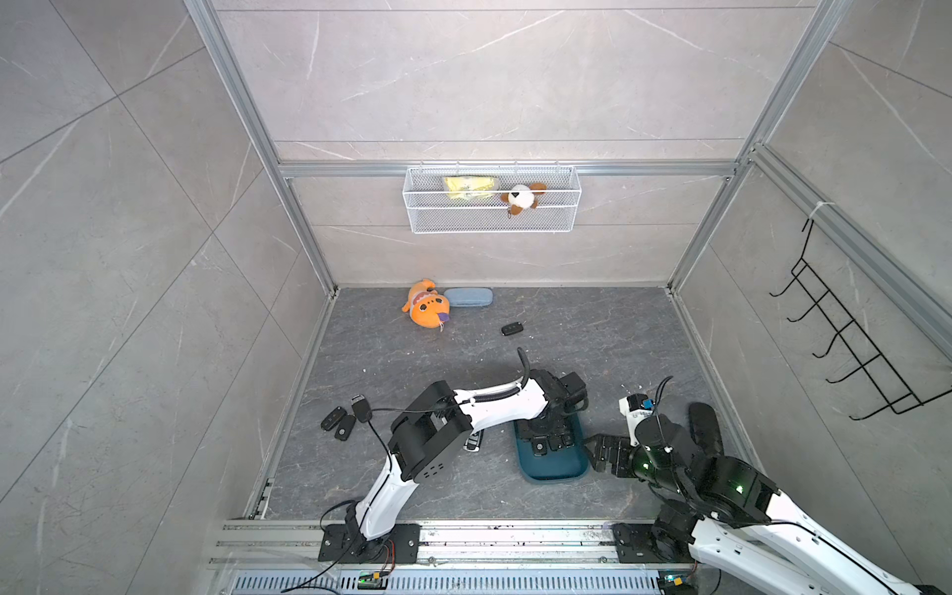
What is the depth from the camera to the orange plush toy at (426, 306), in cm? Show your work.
Actual span ~ 12.0 cm
Edges: (412, 321), (441, 292)
Apparent span = sqrt((441 - 412)**2 + (321 - 292)**2) = 41 px
Focal length ~ 360 px
Depth = focal length * actual span / apparent span = 360 * 12.0 / 41 = 105.4 cm
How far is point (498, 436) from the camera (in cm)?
90.3
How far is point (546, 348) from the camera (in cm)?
107.4
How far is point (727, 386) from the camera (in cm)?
103.5
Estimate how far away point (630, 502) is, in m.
0.81
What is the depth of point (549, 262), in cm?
120.1
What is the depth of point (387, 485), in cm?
56.8
